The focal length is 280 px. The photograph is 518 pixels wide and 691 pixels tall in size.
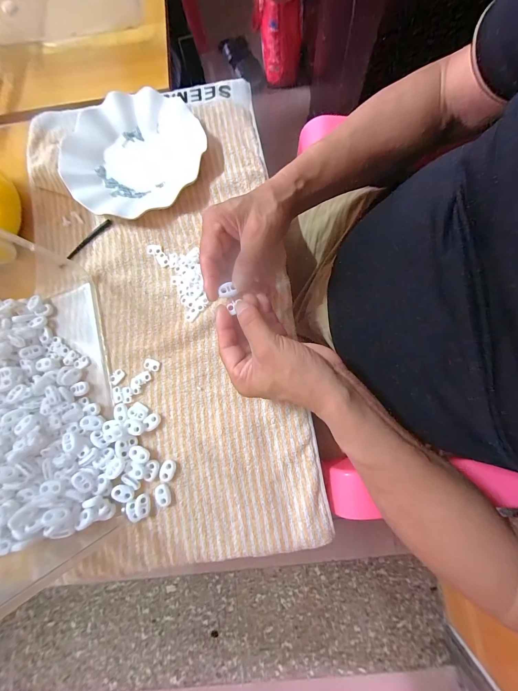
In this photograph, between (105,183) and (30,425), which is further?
(105,183)

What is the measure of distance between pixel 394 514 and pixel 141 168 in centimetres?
49.3

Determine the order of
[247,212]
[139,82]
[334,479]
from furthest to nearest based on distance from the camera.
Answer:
1. [139,82]
2. [334,479]
3. [247,212]

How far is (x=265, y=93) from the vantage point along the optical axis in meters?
1.003

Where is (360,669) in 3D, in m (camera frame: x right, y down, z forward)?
(0.249, 0.791, 0.672)

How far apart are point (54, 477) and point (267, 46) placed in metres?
1.295

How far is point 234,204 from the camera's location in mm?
265

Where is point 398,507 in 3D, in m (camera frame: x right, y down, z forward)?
(0.121, 0.140, 0.238)

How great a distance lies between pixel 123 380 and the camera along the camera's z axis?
0.323 m

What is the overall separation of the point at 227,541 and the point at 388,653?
76.2cm

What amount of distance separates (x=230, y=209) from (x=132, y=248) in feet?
0.525

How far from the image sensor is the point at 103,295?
1.135ft

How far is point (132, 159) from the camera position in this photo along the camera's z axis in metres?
0.376

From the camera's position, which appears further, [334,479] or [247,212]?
[334,479]

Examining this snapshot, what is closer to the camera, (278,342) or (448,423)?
(278,342)

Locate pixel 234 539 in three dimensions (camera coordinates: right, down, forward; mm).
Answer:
(-25, 203, 289)

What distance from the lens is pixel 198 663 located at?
0.714 meters

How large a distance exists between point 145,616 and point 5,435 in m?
0.794

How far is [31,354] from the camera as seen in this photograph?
32.4cm

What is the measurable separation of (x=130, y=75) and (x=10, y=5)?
24.7cm

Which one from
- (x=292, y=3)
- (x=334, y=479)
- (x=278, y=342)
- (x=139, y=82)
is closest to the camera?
(x=278, y=342)

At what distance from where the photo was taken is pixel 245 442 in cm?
30.4

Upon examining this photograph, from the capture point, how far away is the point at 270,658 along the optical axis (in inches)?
27.29
